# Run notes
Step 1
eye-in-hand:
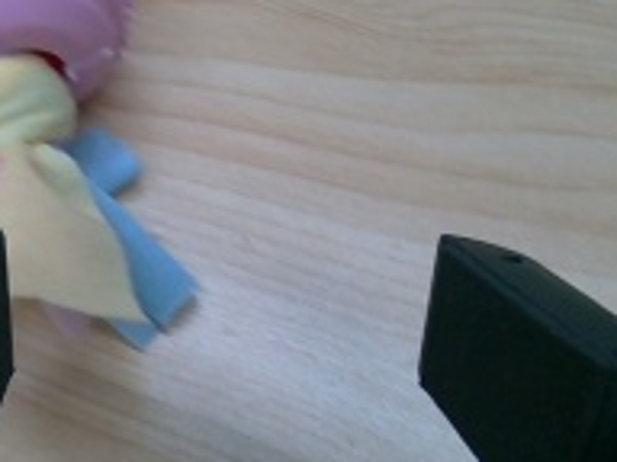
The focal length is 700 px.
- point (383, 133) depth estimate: 17.7 centimeters
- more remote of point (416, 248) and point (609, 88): point (609, 88)
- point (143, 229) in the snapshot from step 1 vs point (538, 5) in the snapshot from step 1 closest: point (143, 229) in the snapshot from step 1
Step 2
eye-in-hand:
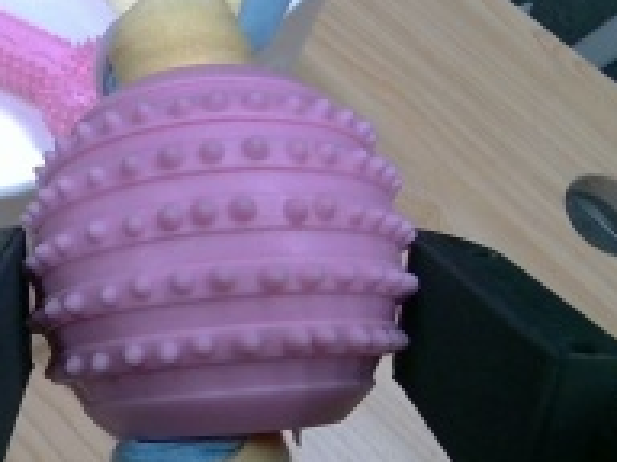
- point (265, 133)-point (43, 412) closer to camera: point (265, 133)
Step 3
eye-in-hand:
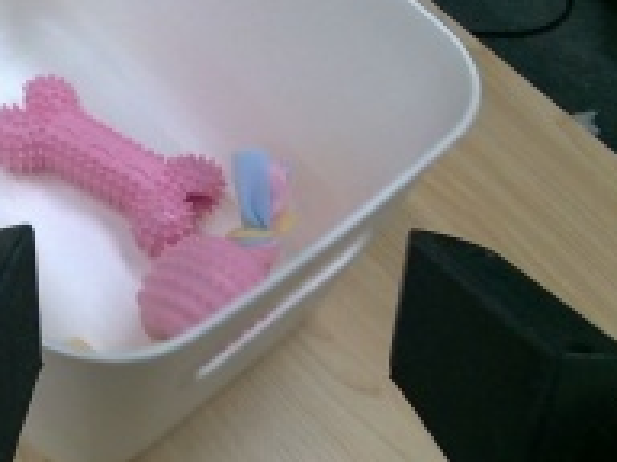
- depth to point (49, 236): 32.2 centimeters
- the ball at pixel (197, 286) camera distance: 27.5 centimeters
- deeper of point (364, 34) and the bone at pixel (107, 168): the bone at pixel (107, 168)
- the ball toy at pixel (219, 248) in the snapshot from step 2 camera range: 8.3 centimeters
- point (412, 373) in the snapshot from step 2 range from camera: 10.2 centimeters
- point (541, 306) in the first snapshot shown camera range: 8.6 centimeters
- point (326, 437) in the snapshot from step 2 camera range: 30.0 centimeters
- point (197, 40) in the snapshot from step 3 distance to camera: 33.7 centimeters
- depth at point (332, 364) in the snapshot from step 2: 8.8 centimeters
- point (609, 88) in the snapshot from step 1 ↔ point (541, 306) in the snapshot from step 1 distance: 12.8 centimeters
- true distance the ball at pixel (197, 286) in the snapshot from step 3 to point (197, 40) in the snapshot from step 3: 13.0 centimeters
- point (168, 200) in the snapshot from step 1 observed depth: 15.7 centimeters
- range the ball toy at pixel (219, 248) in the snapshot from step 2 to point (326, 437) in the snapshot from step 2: 23.4 centimeters
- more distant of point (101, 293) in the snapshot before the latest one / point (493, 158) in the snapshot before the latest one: point (493, 158) in the snapshot before the latest one
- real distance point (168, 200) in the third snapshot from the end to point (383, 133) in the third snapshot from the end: 5.5 centimeters
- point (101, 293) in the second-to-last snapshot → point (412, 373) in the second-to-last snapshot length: 4.5 centimeters
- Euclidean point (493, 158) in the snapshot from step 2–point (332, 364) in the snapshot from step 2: 33.4 centimeters
